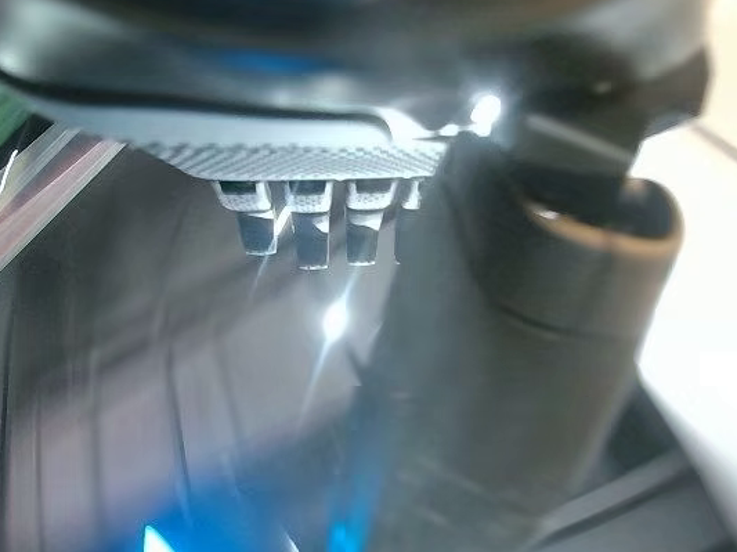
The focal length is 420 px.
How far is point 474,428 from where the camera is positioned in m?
0.06

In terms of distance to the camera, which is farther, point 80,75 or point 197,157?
point 197,157

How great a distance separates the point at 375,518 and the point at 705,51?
0.285 ft

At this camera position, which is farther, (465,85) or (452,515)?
(452,515)

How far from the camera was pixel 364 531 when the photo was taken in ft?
0.26

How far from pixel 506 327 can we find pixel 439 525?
4.6cm

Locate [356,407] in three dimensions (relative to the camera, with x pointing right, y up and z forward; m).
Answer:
(-0.002, -0.023, 0.072)

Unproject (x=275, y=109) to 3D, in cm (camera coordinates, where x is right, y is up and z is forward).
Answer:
(-1.1, 2.0, 5.3)

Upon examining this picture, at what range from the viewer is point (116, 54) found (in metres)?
0.05

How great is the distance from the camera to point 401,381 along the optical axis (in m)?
0.06

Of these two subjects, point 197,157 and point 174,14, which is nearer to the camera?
point 174,14

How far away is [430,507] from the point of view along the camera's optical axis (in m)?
0.07

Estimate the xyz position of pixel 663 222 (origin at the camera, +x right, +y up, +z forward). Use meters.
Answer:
(0.033, 0.006, 0.048)

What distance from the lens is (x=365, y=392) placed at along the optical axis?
0.220 ft

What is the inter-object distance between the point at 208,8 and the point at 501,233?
0.04 metres

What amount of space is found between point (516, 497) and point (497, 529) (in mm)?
11

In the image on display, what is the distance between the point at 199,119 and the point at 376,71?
25 millimetres

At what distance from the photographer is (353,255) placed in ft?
0.59

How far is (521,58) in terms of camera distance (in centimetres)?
4.5

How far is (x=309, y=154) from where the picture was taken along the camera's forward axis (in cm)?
7.2
